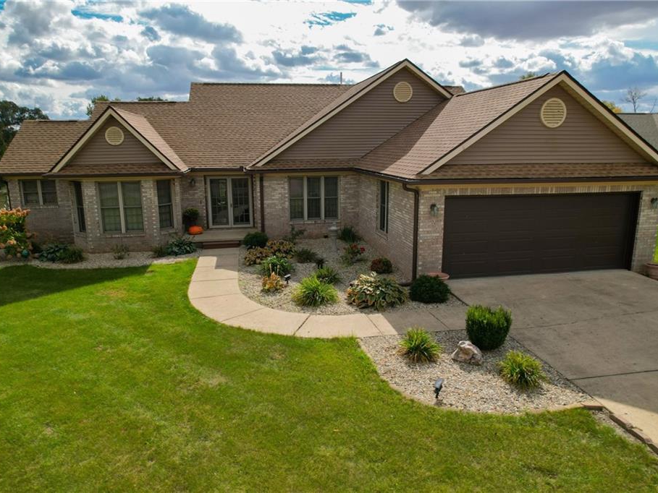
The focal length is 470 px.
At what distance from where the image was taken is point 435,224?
41.4 ft

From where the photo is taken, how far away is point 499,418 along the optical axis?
6.62 metres

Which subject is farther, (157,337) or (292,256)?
(292,256)

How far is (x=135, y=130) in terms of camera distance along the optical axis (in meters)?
16.4

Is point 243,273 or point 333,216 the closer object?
point 243,273

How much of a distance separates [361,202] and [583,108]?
7.99 meters

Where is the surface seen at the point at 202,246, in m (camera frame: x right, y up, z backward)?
(-4.72, 0.01, -17.48)

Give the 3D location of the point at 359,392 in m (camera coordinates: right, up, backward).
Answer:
(0.47, -2.27, -7.31)

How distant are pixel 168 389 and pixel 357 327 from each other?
4061 mm

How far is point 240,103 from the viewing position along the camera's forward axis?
868 inches

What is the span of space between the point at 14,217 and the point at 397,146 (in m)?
13.5

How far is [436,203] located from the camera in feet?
41.0

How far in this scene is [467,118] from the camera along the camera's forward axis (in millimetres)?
14045

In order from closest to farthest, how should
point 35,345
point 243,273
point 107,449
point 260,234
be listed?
point 107,449, point 35,345, point 243,273, point 260,234

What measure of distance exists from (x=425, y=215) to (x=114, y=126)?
1130 cm

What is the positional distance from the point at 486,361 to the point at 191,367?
5.18 m

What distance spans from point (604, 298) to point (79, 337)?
1201cm

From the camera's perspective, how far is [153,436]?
20.6 ft

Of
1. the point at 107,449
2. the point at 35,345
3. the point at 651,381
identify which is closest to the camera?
the point at 107,449

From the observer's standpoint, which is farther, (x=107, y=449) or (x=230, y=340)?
(x=230, y=340)

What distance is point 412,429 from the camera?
6375 millimetres

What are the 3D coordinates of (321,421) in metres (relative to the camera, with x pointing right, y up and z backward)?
(-0.10, -2.45, -6.58)

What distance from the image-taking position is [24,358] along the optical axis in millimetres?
8555
